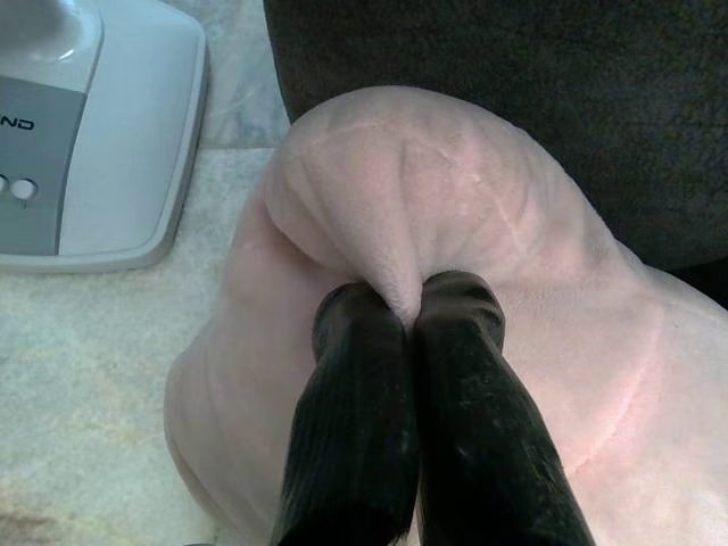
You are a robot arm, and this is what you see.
(1) How much is the distance from the surface at (135, 286) to the surface at (586, 259)? Use centimeters.
Solution: The surface at (135, 286) and the surface at (586, 259) sit about 32.3 cm from each other.
(2) Let me know whether the surface at (135, 286) is farther from the camera than 65 cm.
Solution: No
(3) How far is the surface at (586, 259) from where the picture was taken? Use centimeters.
Solution: The camera's distance to the surface at (586, 259) comes out to 12.0 cm.
(4) Is the surface at (504, 226) nearer than 4.2 cm to the camera or not?
Solution: No
(5) How much more depth does the surface at (30, 463) have than the surface at (287, 237)? Use centimeters.
Solution: The depth offset of the surface at (30, 463) relative to the surface at (287, 237) is 20.0 cm.
(6) farther from camera: the surface at (278, 309) or the surface at (481, 145)?
Solution: Looking at the surface at (278, 309) and the surface at (481, 145), the one further back is the surface at (278, 309).
(7) If you measured straight from the surface at (278, 309) to the surface at (481, 145) with a ruler, what would you get? Use centimeters.
Solution: The segment joining the surface at (278, 309) and the surface at (481, 145) has a length of 6.1 cm.
(8) dist the surface at (30, 463) to the surface at (504, 226)? Use centimeters.
Solution: The straight-line distance between the surface at (30, 463) and the surface at (504, 226) is 35.9 cm.
